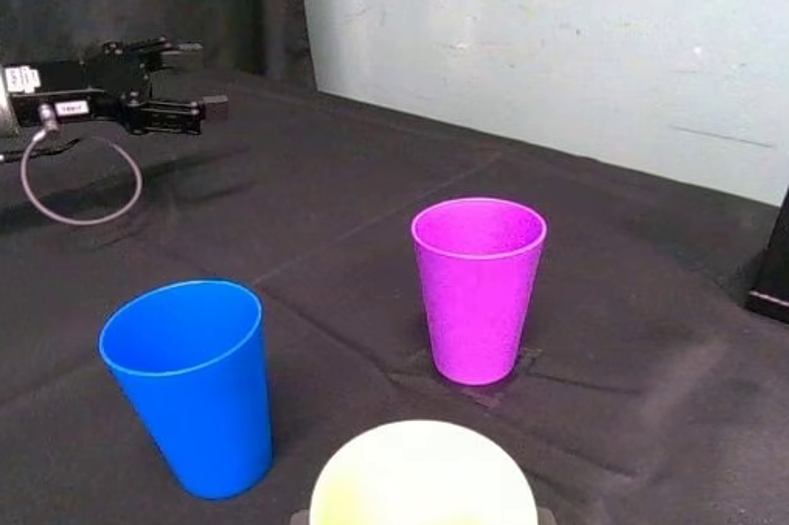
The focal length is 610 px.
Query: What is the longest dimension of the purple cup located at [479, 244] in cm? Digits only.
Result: 9.7
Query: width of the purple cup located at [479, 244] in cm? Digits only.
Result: 5.2
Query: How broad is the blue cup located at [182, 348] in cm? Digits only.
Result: 5.3
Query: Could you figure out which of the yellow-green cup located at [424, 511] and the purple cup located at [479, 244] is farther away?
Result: purple cup
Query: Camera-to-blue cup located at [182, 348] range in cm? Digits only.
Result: 27.6
